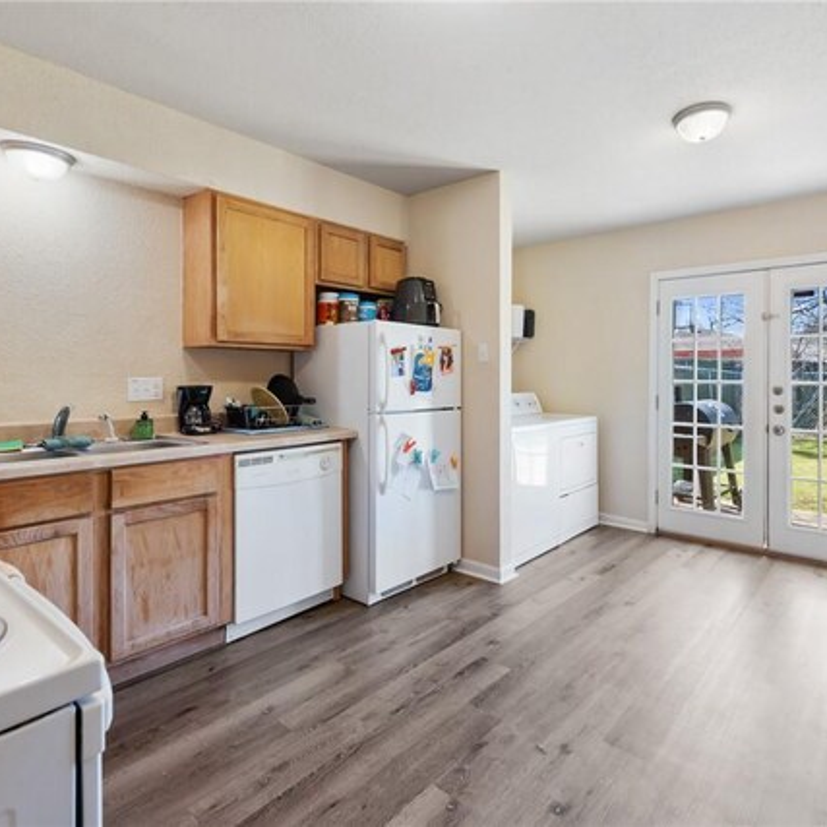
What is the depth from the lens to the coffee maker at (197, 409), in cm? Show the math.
Edges: (195, 384), (195, 434)
True span across the view ≈ 25.2 cm
Span in the image = 434 - 384 = 50 px
Focal length ≈ 550 px
Depth = focal length * true span / span in the image = 550 * 25.2 / 50 = 277.2 cm
